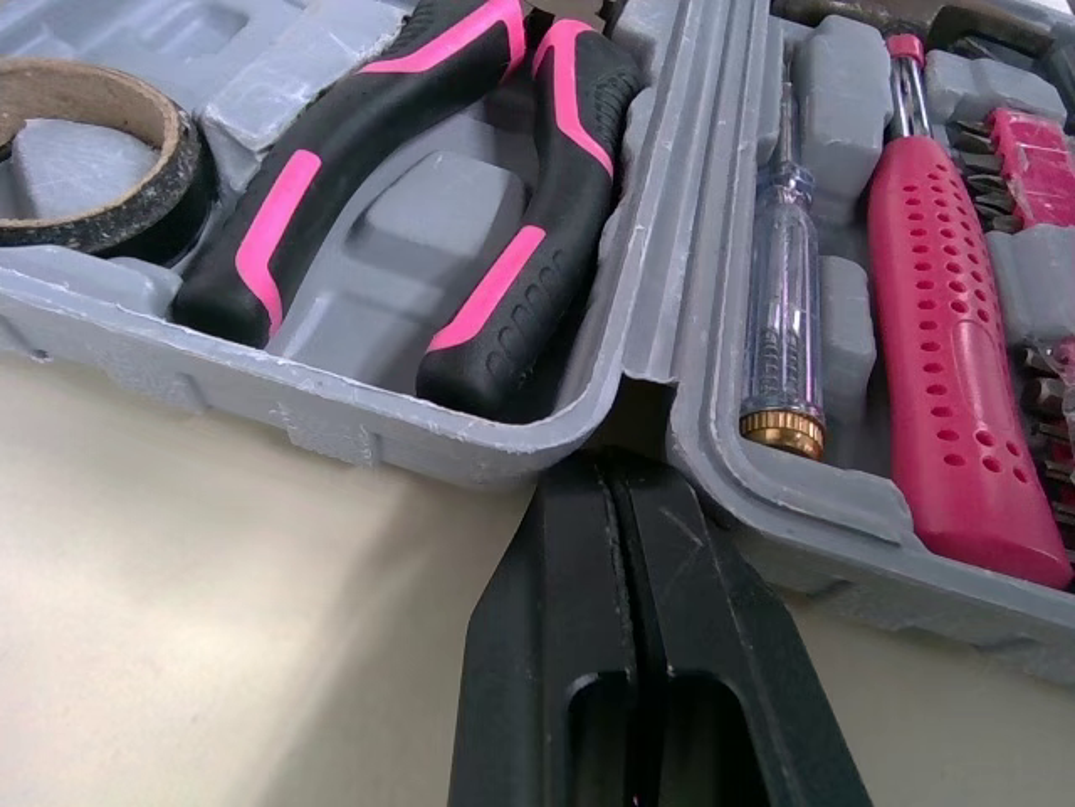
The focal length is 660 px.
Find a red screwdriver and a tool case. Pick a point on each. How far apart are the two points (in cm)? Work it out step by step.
Red screwdriver: pixel (964, 474), depth ≈ 9.4 cm
Tool case: pixel (823, 528), depth ≈ 8.1 cm
Gap across the image ≈ 2.7 cm
Depth gap = 9.4 - 8.1 = 1.3 cm
Total distance = √(gap across the image² + depth gap²) = √(2.7² + 1.3²) = 3.0 cm
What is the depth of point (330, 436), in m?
0.086
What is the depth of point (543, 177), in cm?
11.1
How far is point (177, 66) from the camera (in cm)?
12.0
